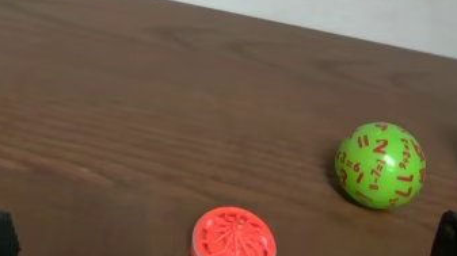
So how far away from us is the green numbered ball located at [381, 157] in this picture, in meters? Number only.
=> 0.316
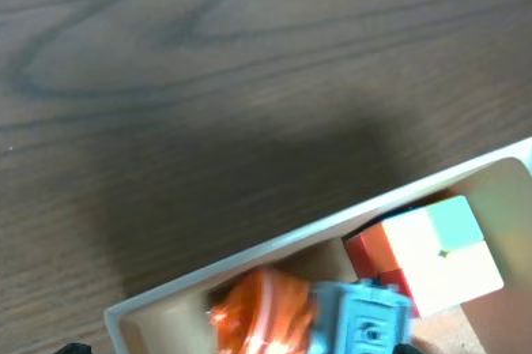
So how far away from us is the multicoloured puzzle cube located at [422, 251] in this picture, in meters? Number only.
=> 0.214
